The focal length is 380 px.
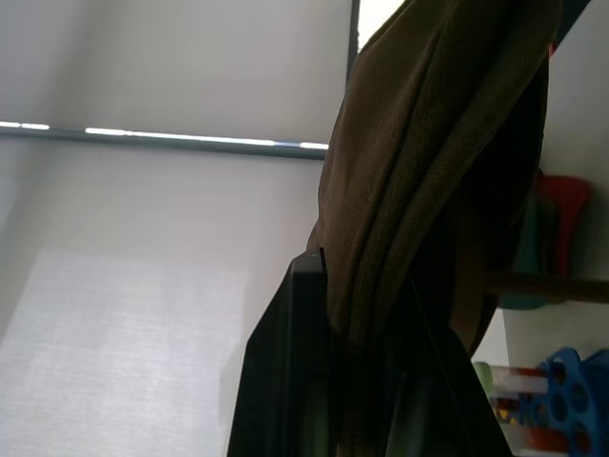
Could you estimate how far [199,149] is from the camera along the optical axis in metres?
0.863

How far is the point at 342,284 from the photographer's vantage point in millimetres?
65

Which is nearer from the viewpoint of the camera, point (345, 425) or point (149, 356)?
point (345, 425)

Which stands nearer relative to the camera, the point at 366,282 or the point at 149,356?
the point at 366,282

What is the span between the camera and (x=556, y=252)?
45.8cm

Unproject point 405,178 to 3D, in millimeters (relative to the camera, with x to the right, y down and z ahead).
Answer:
(17, -8, 62)

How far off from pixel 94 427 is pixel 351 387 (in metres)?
0.818

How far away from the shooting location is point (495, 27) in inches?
2.46

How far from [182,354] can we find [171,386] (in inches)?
2.37

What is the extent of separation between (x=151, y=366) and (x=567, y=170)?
2.556 feet

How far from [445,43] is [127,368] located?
0.820 m

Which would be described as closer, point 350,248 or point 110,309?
point 350,248

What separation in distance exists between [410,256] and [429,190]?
0.011 meters

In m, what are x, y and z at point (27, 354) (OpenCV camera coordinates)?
(-0.553, 0.250, 0.735)

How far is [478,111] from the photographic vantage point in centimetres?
6.1

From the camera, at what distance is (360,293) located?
64 millimetres

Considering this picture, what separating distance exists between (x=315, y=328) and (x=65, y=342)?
0.859 m

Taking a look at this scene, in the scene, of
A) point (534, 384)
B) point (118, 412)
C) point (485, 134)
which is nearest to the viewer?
point (485, 134)

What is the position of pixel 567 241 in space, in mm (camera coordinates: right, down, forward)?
(325, 15, 455)

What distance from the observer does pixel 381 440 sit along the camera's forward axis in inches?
2.63

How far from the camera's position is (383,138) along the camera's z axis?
0.066 metres

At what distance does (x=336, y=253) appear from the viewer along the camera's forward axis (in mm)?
70

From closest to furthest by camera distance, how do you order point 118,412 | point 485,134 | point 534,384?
point 485,134 → point 534,384 → point 118,412
